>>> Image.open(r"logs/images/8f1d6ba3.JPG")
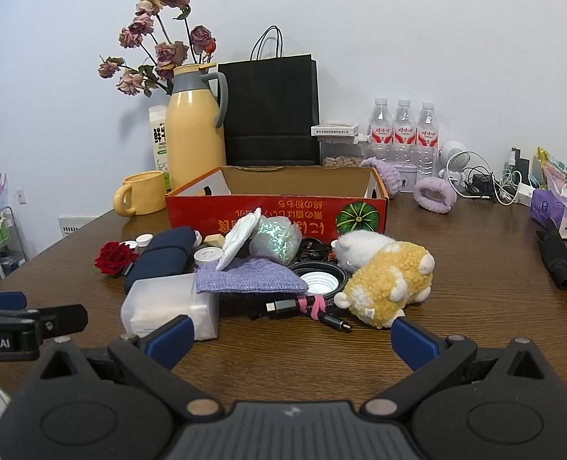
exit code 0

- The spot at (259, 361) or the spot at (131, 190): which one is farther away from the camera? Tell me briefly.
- I'd go with the spot at (131, 190).
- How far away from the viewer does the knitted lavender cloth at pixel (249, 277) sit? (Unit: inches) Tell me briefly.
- Maybe 10 inches.
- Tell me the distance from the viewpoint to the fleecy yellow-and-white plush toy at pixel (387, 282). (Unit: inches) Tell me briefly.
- Close to 9 inches.
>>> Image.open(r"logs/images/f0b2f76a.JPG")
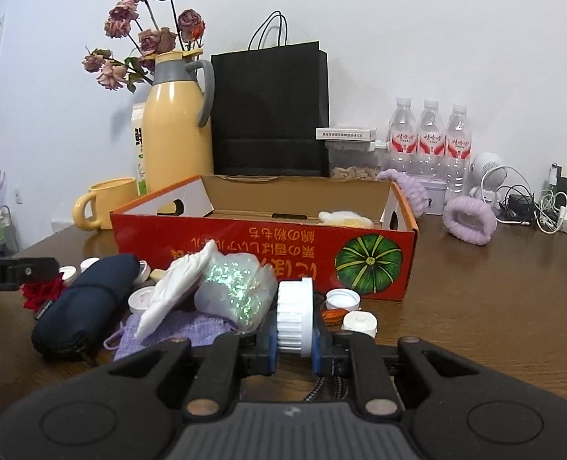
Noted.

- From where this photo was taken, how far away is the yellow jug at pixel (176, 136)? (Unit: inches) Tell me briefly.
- Around 20 inches.
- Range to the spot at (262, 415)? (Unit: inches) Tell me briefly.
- It's 2 inches away.
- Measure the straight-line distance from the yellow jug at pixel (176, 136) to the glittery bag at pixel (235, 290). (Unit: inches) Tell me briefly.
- 15 inches
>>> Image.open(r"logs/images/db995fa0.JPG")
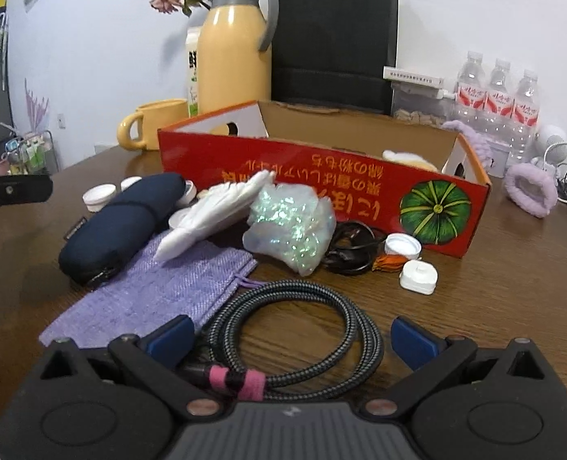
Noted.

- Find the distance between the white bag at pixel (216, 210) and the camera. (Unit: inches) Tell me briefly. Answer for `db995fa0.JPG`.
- Maybe 7 inches.
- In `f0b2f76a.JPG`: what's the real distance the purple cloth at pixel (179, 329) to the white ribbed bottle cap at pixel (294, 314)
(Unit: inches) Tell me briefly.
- 5 inches or so.
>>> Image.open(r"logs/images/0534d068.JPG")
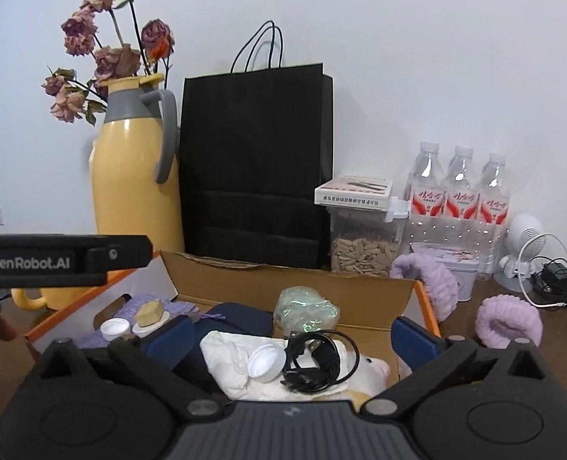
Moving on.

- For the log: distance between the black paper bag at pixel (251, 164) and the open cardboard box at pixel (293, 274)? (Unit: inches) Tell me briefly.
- My estimate is 8 inches.
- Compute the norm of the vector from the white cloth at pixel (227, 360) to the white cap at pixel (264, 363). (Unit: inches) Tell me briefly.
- Just about 1 inch.
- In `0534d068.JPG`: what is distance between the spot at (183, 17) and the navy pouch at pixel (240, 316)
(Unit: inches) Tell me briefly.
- ~25 inches
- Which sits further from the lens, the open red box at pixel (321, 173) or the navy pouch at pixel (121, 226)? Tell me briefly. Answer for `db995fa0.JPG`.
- Farther: the open red box
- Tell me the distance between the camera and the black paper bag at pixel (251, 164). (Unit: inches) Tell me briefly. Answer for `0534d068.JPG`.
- 18 inches or so.
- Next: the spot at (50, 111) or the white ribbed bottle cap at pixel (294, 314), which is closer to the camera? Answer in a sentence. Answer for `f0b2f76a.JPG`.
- The nearer one is the white ribbed bottle cap at pixel (294, 314).
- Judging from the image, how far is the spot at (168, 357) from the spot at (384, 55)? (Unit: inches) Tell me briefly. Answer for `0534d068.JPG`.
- They're about 21 inches apart.
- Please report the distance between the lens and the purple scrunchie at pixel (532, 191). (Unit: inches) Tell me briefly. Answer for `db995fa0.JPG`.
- I'd estimate 12 inches.
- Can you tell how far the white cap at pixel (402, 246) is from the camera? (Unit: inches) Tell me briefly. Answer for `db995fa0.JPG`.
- 9 inches.
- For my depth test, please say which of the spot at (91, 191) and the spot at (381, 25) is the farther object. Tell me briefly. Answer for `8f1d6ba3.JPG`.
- The spot at (91, 191) is farther.
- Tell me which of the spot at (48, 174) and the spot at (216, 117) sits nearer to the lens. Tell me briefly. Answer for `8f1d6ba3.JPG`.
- The spot at (216, 117) is nearer.
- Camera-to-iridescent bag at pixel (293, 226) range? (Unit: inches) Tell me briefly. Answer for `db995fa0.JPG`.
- I'd say 8 inches.
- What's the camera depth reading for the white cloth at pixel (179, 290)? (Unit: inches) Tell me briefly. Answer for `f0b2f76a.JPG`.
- That's 8 inches.
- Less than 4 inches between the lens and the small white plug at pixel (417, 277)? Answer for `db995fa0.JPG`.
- No
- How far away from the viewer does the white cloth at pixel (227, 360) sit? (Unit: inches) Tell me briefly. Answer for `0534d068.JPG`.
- 8 inches.
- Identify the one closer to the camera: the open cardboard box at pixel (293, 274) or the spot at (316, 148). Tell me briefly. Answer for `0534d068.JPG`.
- The open cardboard box at pixel (293, 274) is in front.
